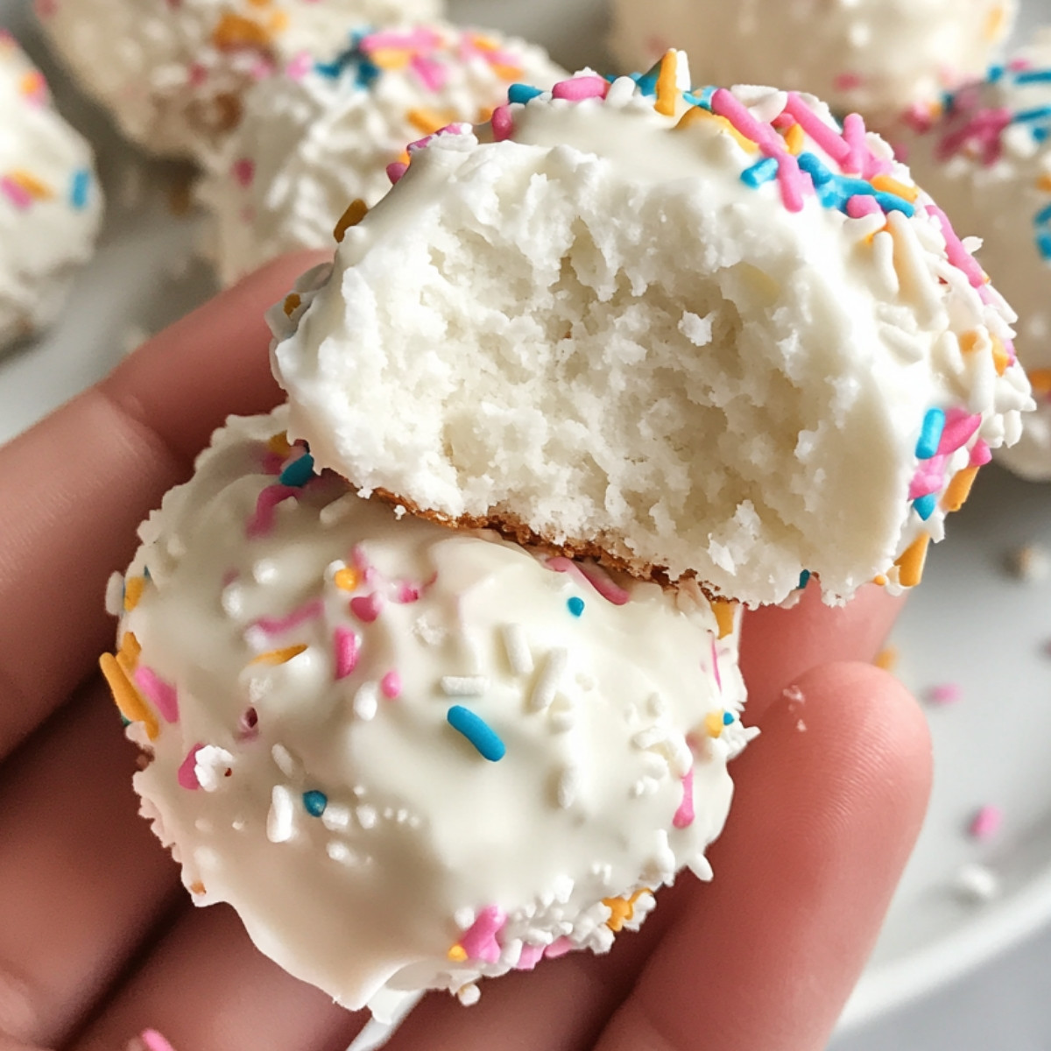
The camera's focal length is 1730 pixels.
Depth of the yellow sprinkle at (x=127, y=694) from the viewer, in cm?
Maybe 14.6 centimeters.
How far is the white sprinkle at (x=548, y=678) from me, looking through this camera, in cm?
Maybe 13.8 centimeters.
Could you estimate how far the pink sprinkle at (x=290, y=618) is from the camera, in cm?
Approximately 14.1 centimeters.
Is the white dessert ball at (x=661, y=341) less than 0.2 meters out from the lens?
yes
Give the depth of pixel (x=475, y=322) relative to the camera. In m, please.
About 0.136 meters from the camera.
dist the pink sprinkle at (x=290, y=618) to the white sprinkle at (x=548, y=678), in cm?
Just about 2.2 centimeters.
